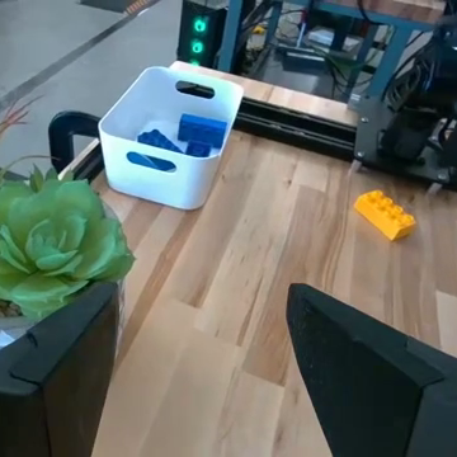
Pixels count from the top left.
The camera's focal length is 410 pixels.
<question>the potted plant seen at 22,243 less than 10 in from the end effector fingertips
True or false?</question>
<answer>true</answer>
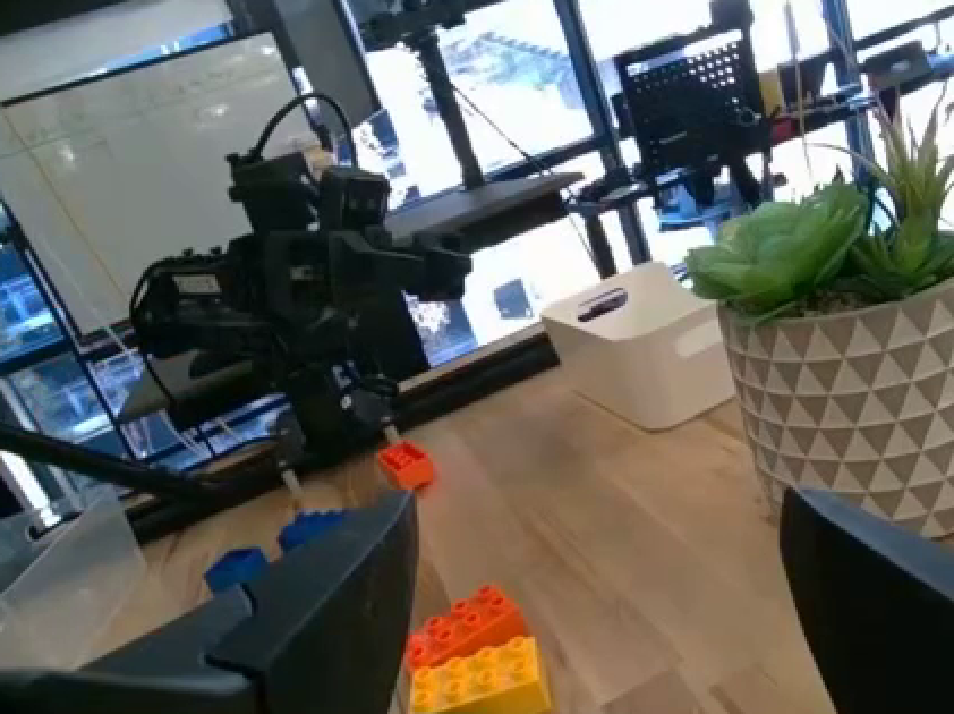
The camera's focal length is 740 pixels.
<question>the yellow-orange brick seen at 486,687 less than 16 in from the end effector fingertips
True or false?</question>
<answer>true</answer>
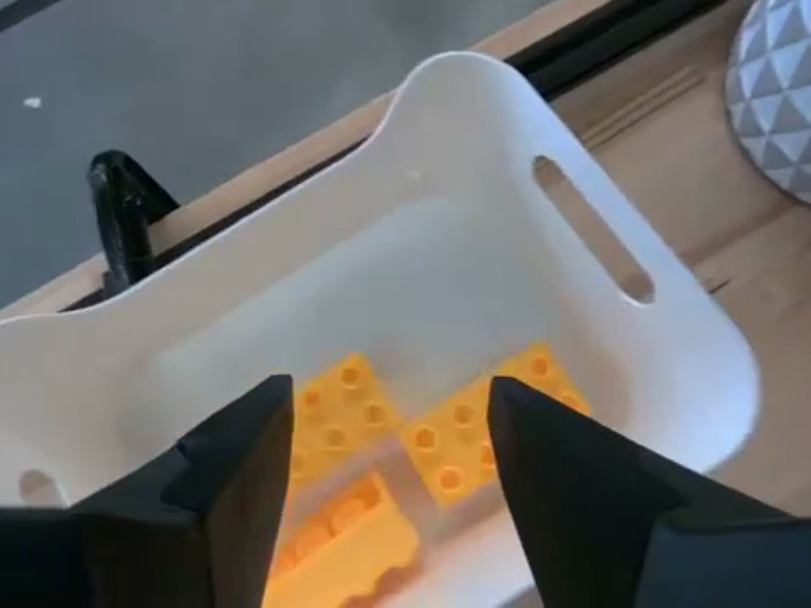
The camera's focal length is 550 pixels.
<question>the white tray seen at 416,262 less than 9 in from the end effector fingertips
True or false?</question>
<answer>true</answer>
